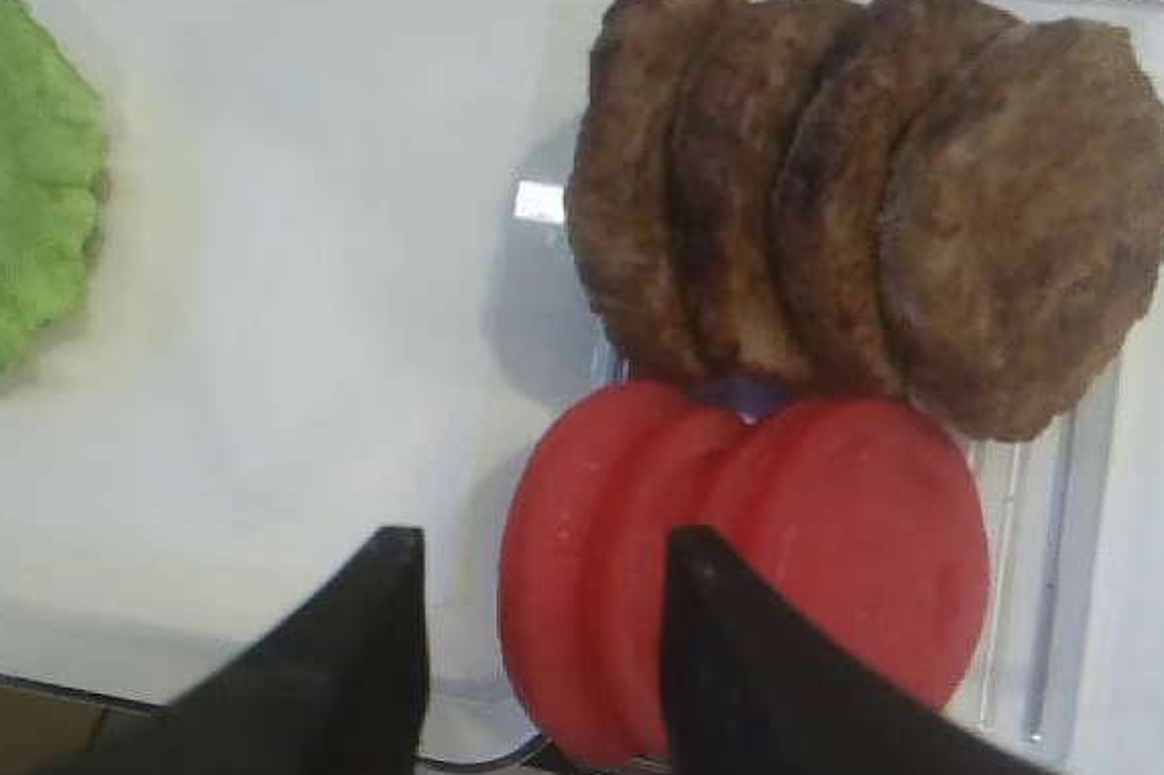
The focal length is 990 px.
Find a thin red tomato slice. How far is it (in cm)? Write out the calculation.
Location: (589, 442)
Edge pixels: (553, 738), (609, 389)
Size in the image = sqrt((609 - 553)^2 + (738 - 389)^2) = 353 px
Actual size: about 7.4 cm
Depth = focal length * actual size / size in the image = 990 * 7.4 / 353 = 20.8 cm
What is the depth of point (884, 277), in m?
0.209
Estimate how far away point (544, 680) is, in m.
0.202
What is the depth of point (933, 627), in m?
0.241
